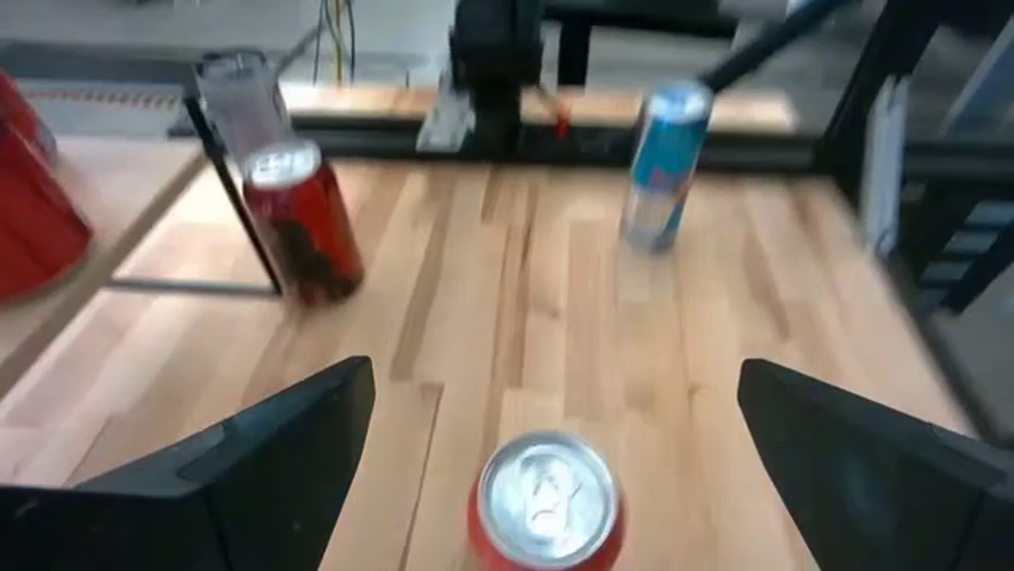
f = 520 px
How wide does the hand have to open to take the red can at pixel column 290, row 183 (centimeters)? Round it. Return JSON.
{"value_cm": 6}

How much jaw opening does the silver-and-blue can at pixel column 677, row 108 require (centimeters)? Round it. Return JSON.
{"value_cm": 5}

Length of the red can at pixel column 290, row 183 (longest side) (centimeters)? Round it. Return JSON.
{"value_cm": 13}

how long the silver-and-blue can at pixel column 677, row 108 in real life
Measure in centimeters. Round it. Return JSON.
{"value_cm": 14}

